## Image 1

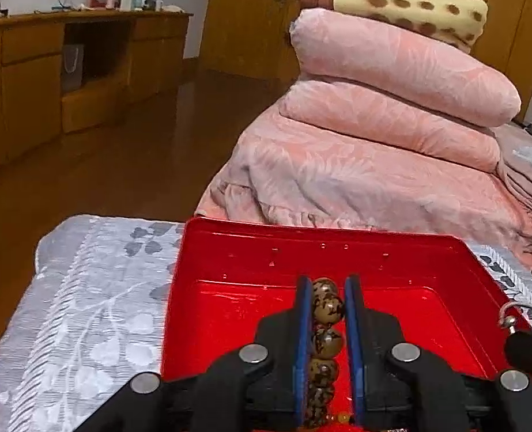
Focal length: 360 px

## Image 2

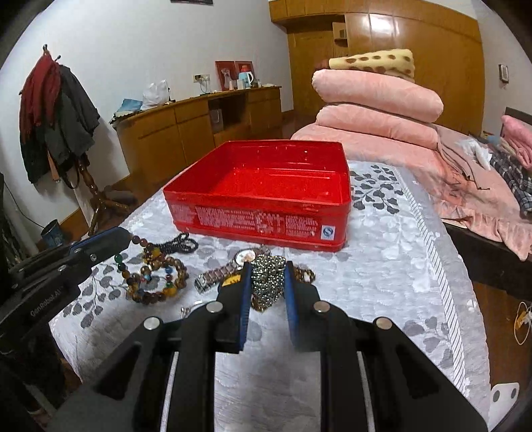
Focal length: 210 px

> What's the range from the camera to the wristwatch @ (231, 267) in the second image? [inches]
8.8 inches.
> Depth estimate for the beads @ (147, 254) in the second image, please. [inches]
9.0 inches.
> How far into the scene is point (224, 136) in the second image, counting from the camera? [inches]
77.3 inches.
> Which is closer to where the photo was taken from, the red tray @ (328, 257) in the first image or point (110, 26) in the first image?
The red tray @ (328, 257) in the first image.
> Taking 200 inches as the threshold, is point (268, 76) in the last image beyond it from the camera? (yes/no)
No.
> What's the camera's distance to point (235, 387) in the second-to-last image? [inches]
2.7 inches.
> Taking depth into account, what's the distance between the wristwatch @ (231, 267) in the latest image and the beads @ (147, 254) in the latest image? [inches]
4.5 inches.
